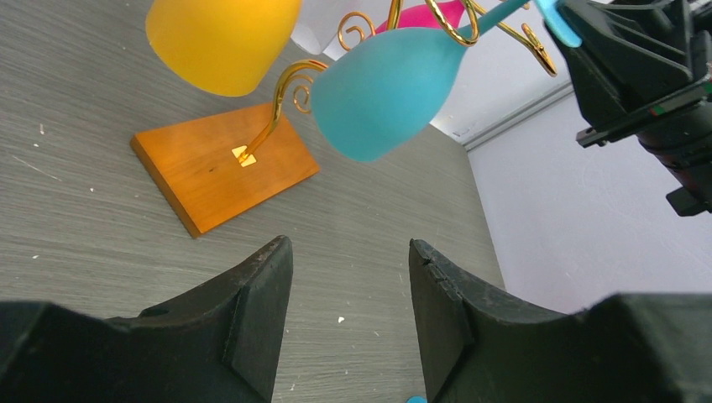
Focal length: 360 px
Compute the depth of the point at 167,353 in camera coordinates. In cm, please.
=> 5.1 centimetres
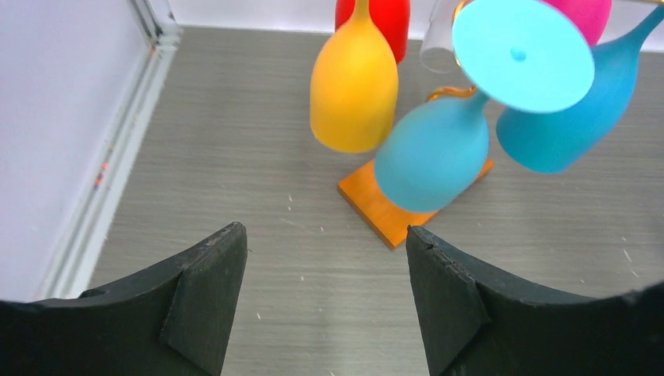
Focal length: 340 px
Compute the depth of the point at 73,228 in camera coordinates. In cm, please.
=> 46.5 centimetres
